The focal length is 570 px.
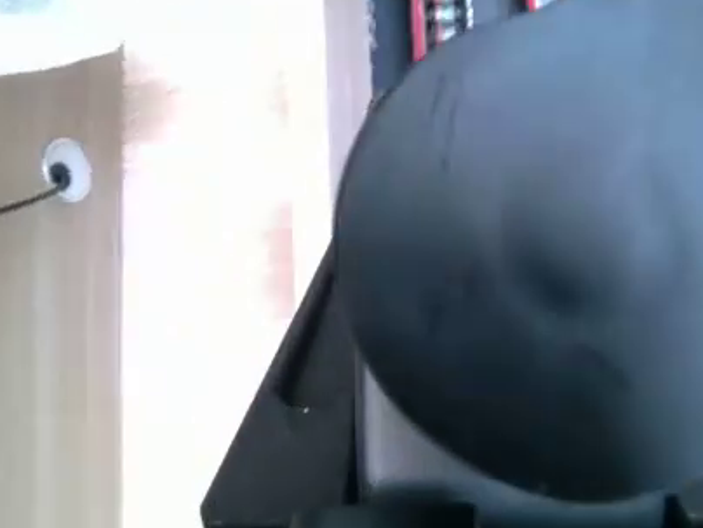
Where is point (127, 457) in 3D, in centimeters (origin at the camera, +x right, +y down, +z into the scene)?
(-18.9, 16.5, 50.7)

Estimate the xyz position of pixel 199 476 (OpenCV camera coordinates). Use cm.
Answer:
(-12.7, 18.0, 49.6)

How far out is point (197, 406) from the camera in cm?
50.2

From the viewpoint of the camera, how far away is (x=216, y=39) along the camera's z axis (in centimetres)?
53.8

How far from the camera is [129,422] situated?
1.675 ft

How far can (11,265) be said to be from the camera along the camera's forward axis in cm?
44.3

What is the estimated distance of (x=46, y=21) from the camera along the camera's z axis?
471 millimetres

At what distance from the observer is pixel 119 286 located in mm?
525

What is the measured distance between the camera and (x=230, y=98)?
52.4cm

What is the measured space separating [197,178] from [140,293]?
0.372ft

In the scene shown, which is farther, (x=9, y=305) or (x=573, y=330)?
(x=9, y=305)

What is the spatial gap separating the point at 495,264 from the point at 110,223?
531 mm

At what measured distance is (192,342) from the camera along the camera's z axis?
0.507 m

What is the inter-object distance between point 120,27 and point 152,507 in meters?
0.422

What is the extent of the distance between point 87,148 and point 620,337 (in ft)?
1.784

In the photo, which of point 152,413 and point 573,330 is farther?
point 152,413

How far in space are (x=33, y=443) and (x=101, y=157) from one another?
9.68 inches

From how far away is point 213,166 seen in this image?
1.705ft

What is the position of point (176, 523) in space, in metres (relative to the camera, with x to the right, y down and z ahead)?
(-0.145, 0.219, 0.496)

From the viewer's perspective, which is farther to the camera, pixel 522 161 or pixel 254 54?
pixel 254 54

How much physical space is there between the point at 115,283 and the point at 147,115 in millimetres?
156
